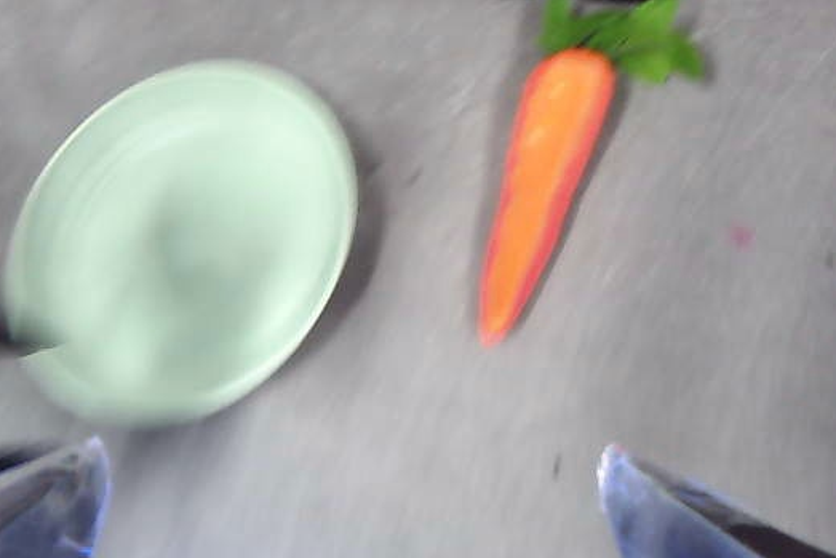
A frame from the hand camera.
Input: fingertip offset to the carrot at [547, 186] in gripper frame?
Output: 8.9 centimetres right, 1.1 centimetres up, 22.4 centimetres forward
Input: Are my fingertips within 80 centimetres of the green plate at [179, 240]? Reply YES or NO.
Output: YES
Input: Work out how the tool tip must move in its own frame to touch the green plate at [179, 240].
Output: 10.2 centimetres left, 3.1 centimetres down, 28.6 centimetres forward
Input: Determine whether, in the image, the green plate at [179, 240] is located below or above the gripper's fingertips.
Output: above
